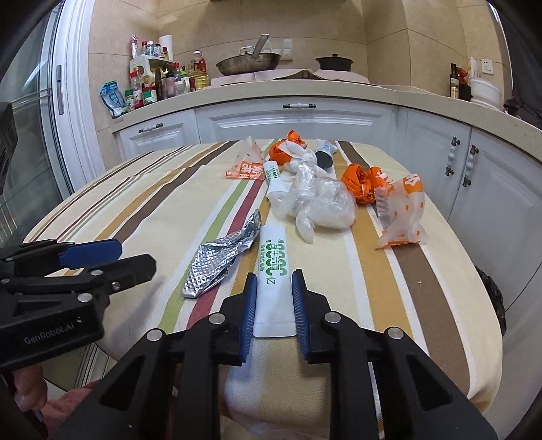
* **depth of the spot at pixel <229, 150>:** 43.1 centimeters
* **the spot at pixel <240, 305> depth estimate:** 8.8 centimeters
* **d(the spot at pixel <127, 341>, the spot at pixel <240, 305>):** 8.5 centimeters
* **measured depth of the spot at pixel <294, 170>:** 26.6 centimeters
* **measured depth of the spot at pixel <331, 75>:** 66.7 centimeters
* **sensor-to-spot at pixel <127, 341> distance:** 9.2 centimeters
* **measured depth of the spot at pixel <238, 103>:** 64.6 centimeters
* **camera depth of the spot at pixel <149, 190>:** 28.4 centimeters
